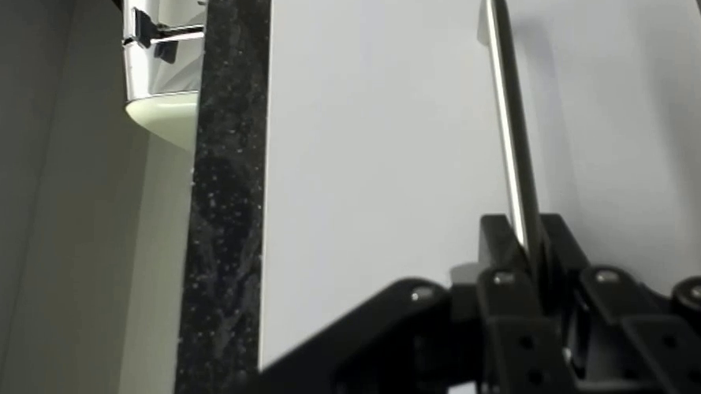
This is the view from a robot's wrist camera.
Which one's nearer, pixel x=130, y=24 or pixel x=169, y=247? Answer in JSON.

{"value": "pixel x=130, y=24"}

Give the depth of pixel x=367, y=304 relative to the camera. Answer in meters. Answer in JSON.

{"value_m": 0.117}

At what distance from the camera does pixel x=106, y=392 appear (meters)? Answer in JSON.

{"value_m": 0.839}

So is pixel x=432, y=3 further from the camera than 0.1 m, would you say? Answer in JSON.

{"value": true}

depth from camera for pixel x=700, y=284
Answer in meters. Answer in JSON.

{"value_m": 0.115}

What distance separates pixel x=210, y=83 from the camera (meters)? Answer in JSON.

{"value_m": 0.275}

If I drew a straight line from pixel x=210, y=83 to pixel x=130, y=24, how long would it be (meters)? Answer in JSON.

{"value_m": 0.321}

